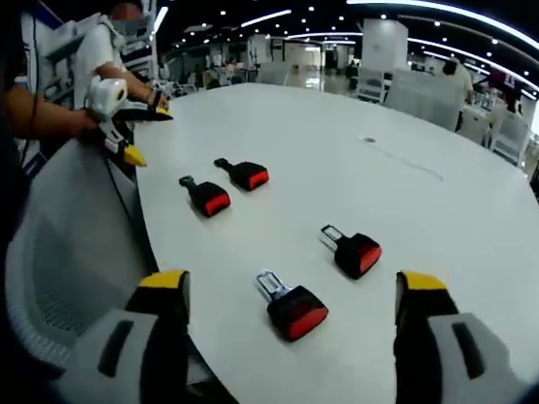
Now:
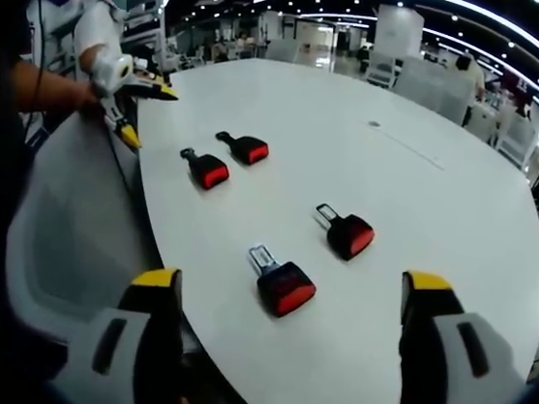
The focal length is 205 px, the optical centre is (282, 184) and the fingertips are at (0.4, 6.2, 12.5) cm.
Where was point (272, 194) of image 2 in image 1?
[275, 218]
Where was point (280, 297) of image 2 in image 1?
[291, 321]
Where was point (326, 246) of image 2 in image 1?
[334, 267]
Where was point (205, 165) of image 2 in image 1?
[205, 193]
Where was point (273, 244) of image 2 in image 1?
[281, 269]
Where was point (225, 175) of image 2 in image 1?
[227, 203]
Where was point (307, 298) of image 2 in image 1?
[319, 321]
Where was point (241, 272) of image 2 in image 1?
[250, 299]
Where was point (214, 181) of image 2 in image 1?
[215, 209]
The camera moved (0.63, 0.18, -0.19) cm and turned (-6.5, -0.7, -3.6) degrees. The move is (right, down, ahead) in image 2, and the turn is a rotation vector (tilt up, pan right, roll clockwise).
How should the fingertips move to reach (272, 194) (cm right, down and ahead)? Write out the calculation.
Match in image 1: (275, 218)
Lens distortion: small
Corrected for the turn = (275, 218) rotated by (6.5, 0.7, 3.6) degrees = (276, 194)
Shift in x = 276 - 272 = 4 px, too small to triangulate
Depth ≈ 32.2 cm
Right of the camera = (x - centre x) × depth / focal length = (272 - 282) × 32.2 / 205 = -1.6 cm
Down from the camera = (y - centre y) × depth / focal length = (194 - 184) × 32.2 / 205 = 1.6 cm
Offset = (right, down, depth) - fingertips = (-1.6, 1.6, 32.2) - (0.4, 6.2, 12.5) = (-2.0, -4.6, 19.7) cm
Between the fingers? no
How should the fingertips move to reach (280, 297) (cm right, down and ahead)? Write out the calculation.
Match in image 1: (291, 321)
Lens distortion: too large to triangulate
Depth ≈ 17.6 cm
Right of the camera ≈ -0.2 cm
Down from the camera ≈ 10.9 cm
Offset = (right, down, depth) - fingertips = (-0.2, 10.9, 17.6) - (0.4, 6.2, 12.5) = (-0.6, 4.7, 5.1) cm
Between the fingers? no
